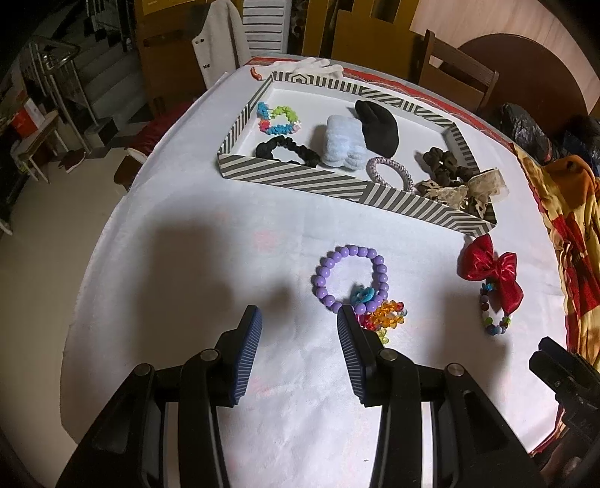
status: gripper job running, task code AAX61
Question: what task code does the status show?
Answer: the task code is AAX61.

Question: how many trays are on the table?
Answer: just one

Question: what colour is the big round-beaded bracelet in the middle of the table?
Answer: purple

Question: Which has more distance from the camera: the spot @ x=319, y=68 or the red bow @ x=491, y=270?
Answer: the spot @ x=319, y=68

Question: How far are the red bow @ x=491, y=270 and the spot @ x=319, y=68 from each other? Round it.
Answer: 48cm

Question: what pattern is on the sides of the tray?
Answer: the sides have slanted dark and white stripes.

